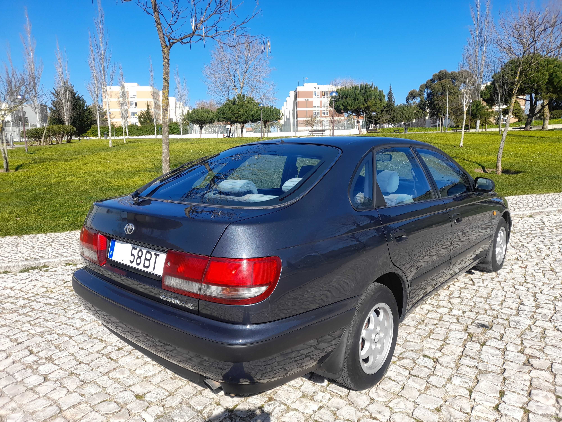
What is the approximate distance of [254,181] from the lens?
2.68 m

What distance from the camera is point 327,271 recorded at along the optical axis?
6.52ft

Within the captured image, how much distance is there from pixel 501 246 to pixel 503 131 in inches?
451

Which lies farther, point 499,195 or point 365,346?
point 499,195

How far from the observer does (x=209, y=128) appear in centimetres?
7281

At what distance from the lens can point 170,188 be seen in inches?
106

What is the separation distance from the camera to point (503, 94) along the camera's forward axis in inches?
1141

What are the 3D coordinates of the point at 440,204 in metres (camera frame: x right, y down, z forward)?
(1.32, -0.05, 3.14)

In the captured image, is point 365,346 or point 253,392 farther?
point 365,346

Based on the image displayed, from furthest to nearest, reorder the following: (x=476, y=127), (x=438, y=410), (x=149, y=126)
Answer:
(x=149, y=126), (x=476, y=127), (x=438, y=410)

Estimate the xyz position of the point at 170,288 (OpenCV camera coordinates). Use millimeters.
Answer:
(-563, 394, 1938)

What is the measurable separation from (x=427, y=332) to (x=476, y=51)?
2425 cm

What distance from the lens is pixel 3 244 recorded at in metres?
6.36

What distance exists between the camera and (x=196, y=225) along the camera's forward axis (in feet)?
6.17

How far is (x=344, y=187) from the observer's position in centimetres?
230

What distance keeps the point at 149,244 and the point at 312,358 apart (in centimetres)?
106

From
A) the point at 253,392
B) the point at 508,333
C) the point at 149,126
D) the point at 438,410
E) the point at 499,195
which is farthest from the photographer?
the point at 149,126

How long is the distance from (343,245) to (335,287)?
0.76ft

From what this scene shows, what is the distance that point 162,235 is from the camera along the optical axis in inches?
78.0

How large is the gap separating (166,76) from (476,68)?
2219 centimetres

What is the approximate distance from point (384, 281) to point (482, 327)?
1435 millimetres

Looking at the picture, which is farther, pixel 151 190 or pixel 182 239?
pixel 151 190

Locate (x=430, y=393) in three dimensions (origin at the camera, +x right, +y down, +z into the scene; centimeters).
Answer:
(96, 118, 244)
